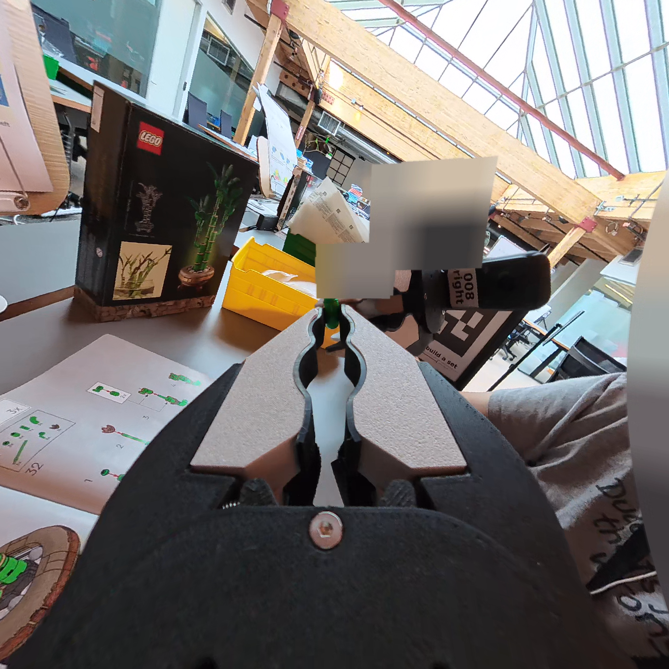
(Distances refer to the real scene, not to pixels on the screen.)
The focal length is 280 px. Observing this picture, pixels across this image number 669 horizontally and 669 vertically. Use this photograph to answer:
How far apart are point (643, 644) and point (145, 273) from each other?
2.042ft

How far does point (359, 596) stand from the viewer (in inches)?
1.68

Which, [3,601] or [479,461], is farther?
[3,601]

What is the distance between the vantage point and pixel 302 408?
0.258ft

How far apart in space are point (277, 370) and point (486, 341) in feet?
2.246

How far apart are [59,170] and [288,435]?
427mm

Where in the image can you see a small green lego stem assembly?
[331,314]

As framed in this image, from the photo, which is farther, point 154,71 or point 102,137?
point 154,71

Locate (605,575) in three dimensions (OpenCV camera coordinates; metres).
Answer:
(0.244, 0.217, 0.253)

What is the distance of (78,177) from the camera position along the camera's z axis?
240.3 centimetres

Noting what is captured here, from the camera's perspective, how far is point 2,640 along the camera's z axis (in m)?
0.159

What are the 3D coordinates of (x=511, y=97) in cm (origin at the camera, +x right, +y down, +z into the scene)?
(314.2, -421.9, 498.7)

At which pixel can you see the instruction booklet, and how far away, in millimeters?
(108, 409), 292 millimeters

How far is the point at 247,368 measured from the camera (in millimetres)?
94

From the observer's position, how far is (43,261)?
0.413m

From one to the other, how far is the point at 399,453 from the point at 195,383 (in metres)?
0.369

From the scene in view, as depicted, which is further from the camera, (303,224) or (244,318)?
(303,224)

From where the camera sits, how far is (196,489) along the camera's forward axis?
60mm

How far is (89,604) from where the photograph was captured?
4.5 cm
